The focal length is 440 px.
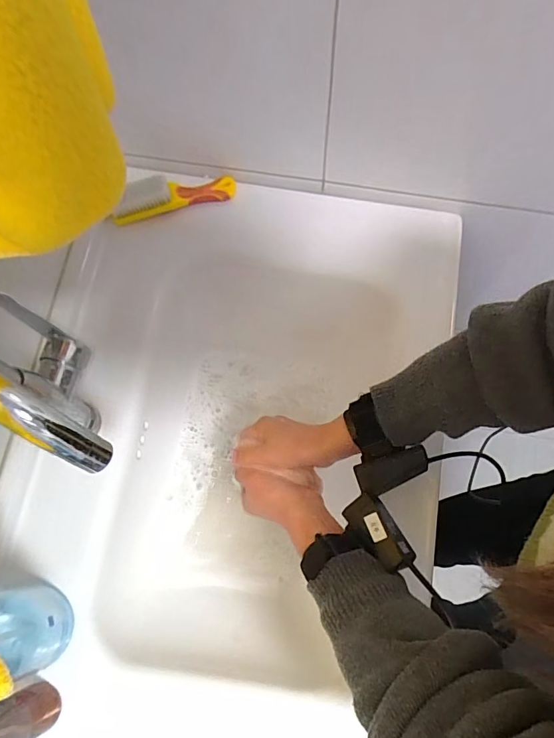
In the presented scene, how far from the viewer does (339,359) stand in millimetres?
629

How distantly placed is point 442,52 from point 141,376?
46.9 centimetres

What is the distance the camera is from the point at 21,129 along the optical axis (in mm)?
234

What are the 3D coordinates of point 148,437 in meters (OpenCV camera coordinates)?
(-0.167, 0.096, 0.580)

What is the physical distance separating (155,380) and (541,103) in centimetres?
52.2

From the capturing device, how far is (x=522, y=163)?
0.537 metres

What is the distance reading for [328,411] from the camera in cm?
60.2

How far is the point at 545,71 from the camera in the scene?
18.03 inches

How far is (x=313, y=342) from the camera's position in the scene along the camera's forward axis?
62.8 cm

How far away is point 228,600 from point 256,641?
0.063m

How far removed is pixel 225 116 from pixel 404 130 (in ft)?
0.667

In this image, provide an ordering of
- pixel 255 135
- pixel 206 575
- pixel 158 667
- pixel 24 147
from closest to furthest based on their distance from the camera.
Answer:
pixel 24 147
pixel 158 667
pixel 206 575
pixel 255 135

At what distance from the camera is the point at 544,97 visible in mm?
477

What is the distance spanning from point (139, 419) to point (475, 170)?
50.8 centimetres

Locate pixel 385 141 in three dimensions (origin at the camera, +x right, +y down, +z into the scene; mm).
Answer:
(126, -249, 550)

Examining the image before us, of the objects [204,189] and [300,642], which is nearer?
[300,642]

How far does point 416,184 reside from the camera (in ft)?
1.926

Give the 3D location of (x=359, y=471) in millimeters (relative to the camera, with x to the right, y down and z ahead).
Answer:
(80, 101, 405)

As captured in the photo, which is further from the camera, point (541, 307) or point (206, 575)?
point (206, 575)

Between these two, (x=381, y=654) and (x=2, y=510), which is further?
(x=2, y=510)

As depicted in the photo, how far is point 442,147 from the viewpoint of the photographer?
544 mm

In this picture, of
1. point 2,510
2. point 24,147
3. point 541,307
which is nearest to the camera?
point 24,147

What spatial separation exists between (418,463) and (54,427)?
0.307m
